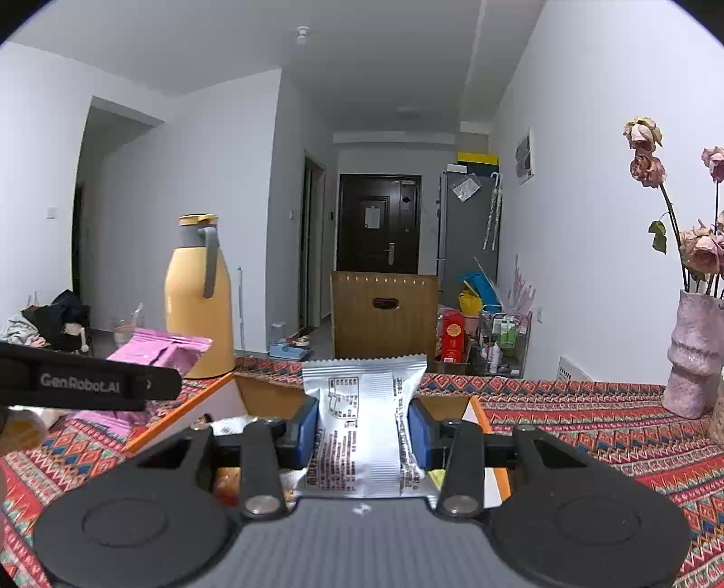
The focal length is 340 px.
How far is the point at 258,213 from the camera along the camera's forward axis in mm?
2675

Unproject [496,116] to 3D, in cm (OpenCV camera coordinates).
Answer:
(132.9, -210.4, 270.6)

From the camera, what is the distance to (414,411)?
12.0 cm

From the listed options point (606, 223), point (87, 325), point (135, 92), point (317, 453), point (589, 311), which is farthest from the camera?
point (135, 92)

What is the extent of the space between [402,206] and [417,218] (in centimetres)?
27.7

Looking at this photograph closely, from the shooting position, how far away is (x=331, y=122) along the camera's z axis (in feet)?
12.65

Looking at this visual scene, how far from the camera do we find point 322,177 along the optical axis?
13.068 ft

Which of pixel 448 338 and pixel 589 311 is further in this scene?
pixel 448 338

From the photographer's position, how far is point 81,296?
3.16 m

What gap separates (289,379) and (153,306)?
10.388ft

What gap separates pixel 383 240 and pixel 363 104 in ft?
6.69

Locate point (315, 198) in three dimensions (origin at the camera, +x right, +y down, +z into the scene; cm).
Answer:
(-59.5, -157.9, 392.3)

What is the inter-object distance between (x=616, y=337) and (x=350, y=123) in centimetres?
416.2

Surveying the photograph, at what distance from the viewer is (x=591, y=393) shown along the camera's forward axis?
554 millimetres

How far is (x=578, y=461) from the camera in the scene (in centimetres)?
6.5

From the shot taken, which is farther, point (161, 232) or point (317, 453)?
point (161, 232)

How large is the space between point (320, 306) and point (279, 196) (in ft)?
6.10

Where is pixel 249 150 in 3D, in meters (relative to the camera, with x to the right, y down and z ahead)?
(-1.002, -1.549, 2.555)

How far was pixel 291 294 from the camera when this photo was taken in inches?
135.88

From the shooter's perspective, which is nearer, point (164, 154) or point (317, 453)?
point (317, 453)

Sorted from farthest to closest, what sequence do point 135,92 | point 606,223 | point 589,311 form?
point 135,92 > point 589,311 > point 606,223

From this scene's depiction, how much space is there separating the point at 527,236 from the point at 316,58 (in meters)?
2.30

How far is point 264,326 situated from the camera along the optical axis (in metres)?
2.87
